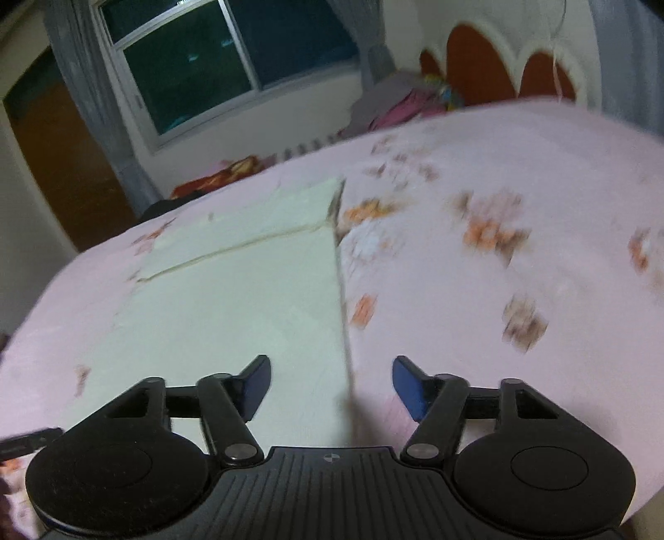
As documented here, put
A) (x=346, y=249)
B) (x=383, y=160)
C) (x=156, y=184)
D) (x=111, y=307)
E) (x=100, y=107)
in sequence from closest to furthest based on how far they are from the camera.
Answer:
(x=346, y=249), (x=111, y=307), (x=383, y=160), (x=100, y=107), (x=156, y=184)

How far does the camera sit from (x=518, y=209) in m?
0.335

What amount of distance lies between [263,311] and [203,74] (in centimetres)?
213.9

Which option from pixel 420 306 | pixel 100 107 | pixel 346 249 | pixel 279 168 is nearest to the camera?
pixel 420 306

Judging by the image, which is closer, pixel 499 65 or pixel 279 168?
pixel 279 168

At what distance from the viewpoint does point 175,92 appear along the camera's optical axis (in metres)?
1.654

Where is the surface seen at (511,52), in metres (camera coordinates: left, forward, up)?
(-0.731, 0.823, 0.962)

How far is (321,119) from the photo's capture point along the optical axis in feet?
6.266

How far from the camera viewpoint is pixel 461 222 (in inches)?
13.88

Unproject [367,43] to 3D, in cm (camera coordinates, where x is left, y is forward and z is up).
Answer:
(-23.2, 155.4, 159.9)

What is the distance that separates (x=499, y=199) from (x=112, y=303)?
0.668 m

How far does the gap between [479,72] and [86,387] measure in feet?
5.773

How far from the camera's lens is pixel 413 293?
0.291 metres

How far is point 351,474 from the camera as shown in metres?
0.051

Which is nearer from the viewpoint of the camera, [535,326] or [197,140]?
[535,326]

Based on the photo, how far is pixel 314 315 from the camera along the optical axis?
306 millimetres

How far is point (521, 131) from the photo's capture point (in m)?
0.520

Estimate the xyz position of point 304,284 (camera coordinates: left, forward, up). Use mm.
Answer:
(32, 350, 4)

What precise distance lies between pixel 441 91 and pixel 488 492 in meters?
1.706

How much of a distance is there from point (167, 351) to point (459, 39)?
5.746ft

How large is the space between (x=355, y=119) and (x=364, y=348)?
1.792 metres

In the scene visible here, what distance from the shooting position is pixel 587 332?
0.630ft

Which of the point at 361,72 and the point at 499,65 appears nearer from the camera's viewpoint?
the point at 499,65
